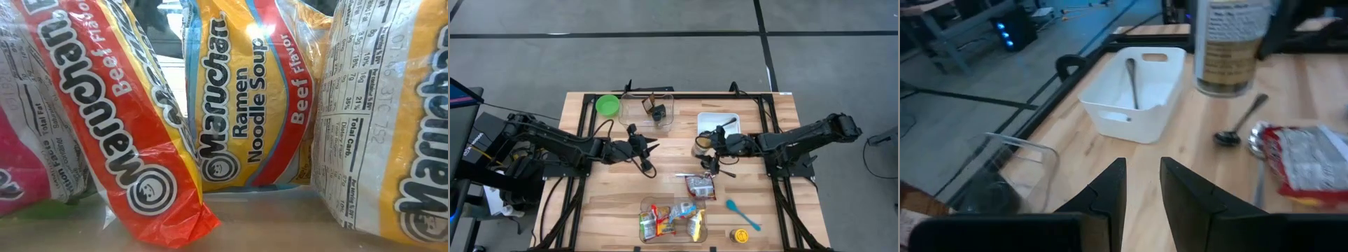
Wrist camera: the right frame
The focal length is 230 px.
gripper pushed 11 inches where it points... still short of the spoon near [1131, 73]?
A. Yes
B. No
A
